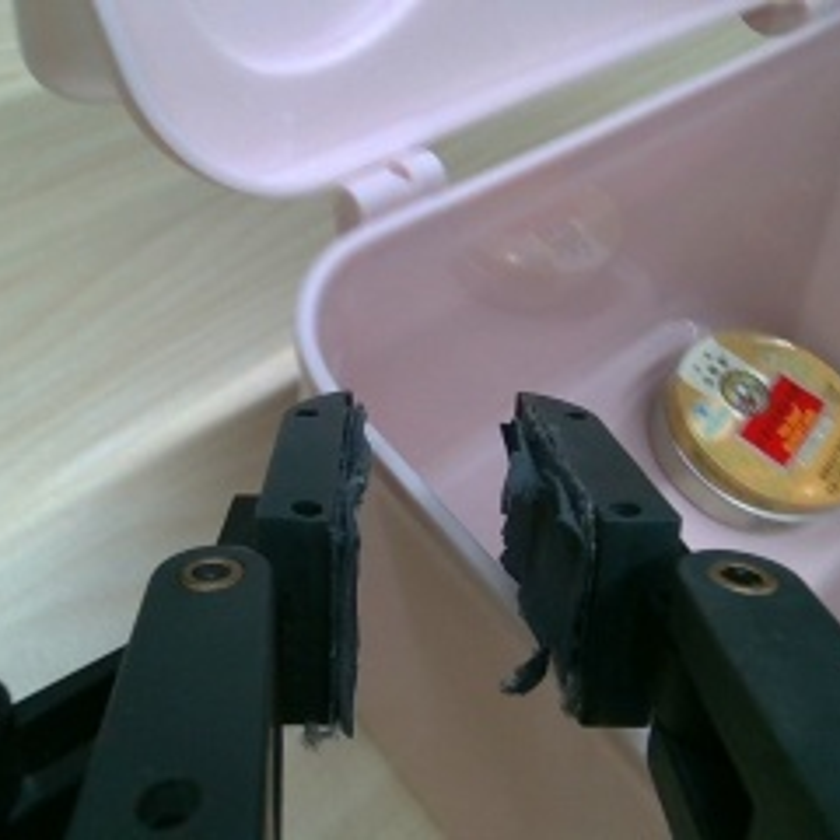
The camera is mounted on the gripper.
Query: Is the round tin at (761, 425) too wide to grasp if the fingers open to 0.032 m?
Result: Yes
Query: The camera is staying still. Which way should the round tin at (761, 425) move so it's centred from side to side in the photo?
Result: Left
